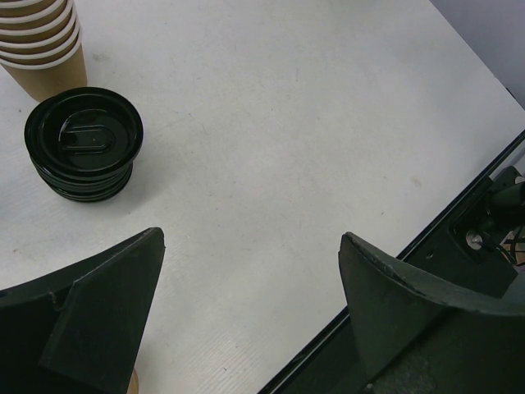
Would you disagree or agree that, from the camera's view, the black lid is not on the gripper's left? Disagree
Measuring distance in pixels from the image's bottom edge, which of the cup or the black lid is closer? The black lid
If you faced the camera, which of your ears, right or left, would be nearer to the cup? Right
